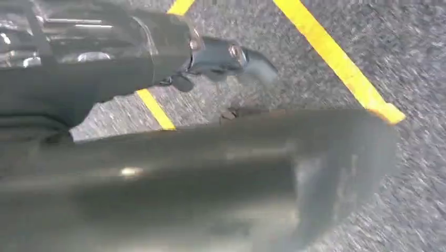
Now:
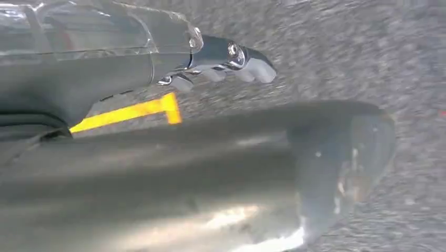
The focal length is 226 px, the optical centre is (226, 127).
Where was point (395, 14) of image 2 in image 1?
out of view
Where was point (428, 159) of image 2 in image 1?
out of view
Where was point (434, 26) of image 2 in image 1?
out of view
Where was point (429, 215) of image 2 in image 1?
out of view
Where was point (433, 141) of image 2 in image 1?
out of view
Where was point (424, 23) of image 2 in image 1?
out of view
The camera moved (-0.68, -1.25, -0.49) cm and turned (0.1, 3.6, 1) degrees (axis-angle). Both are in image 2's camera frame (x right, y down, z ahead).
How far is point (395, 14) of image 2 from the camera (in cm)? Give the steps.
Same point in image 1: out of view, so can't triangulate
Estimated depth ~ 21.4 cm
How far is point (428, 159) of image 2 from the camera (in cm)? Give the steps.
Same point in image 1: out of view, so can't triangulate
Estimated depth ~ 23.2 cm
